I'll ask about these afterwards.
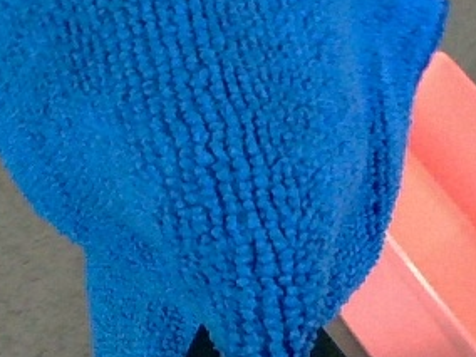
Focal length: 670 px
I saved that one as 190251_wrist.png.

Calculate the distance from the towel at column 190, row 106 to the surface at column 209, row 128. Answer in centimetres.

That's roughly 0.4 centimeters.

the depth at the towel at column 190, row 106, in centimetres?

About 8.6 centimeters.

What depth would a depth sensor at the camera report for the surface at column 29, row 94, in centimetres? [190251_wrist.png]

It's 9.6 centimeters away.

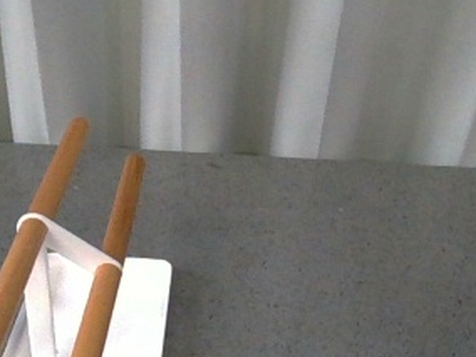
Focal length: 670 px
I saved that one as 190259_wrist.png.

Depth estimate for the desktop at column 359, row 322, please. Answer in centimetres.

51.5 centimeters from the camera.

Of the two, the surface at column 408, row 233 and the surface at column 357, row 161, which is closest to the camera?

the surface at column 408, row 233

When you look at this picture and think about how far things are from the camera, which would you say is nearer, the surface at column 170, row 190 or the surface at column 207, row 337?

Looks like the surface at column 207, row 337.

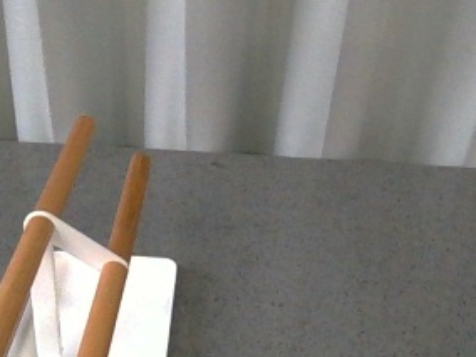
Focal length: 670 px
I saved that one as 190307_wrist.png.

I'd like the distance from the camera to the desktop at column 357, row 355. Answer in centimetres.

Estimated at 48.6 centimeters.

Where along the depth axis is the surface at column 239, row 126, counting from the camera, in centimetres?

It's about 72.9 centimeters away.

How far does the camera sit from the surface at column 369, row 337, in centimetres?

Maybe 50.2 centimeters.

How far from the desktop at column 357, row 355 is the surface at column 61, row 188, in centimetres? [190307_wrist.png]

About 24.7 centimeters.

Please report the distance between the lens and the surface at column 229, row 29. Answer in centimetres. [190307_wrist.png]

Depth: 65.4 centimeters.

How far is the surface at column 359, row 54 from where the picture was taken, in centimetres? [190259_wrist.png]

About 66.6 centimeters.

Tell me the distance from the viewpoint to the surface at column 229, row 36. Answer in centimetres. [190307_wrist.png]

Estimated at 65.9 centimeters.

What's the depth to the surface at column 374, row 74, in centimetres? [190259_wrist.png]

Approximately 69.7 centimeters.

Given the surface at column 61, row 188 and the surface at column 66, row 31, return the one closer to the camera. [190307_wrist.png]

The surface at column 61, row 188, it seems.

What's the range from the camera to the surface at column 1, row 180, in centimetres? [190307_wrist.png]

Somewhere near 64.9 centimeters.

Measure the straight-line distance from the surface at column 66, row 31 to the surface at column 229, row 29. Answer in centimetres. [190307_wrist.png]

Roughly 15.9 centimeters in a straight line.

